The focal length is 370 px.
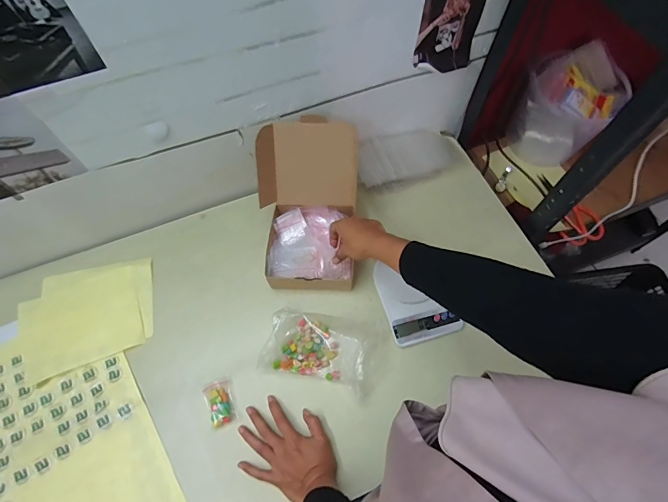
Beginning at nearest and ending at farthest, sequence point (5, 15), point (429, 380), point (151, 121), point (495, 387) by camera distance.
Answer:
point (495, 387), point (5, 15), point (151, 121), point (429, 380)

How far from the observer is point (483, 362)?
2.126 feet

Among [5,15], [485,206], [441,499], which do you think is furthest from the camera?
[485,206]

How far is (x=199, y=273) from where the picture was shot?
76.2 centimetres

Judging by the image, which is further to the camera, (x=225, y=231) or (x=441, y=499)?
(x=225, y=231)

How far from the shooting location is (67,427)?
2.065ft

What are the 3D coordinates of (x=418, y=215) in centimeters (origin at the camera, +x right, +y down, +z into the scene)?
(17.7, -7.5, 78.7)

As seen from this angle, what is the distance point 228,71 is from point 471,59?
45.5cm

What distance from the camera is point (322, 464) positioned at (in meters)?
0.565

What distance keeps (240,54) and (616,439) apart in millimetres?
591

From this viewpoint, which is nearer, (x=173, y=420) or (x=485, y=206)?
(x=173, y=420)

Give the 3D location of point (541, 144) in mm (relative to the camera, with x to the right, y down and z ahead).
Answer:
(491, -251, 884)

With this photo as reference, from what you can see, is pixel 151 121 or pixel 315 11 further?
pixel 151 121

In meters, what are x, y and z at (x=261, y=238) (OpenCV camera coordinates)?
(-0.153, -0.026, 0.787)

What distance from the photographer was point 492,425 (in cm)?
28.4

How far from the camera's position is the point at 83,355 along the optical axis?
67.5 centimetres

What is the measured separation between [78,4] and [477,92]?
70.0 centimetres

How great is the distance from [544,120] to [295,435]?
82.1 centimetres

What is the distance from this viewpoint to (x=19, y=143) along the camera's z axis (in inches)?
20.96

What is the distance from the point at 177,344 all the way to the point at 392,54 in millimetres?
643

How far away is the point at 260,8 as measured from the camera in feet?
1.641

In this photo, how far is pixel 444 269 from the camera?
498mm

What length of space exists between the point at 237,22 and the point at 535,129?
698 mm
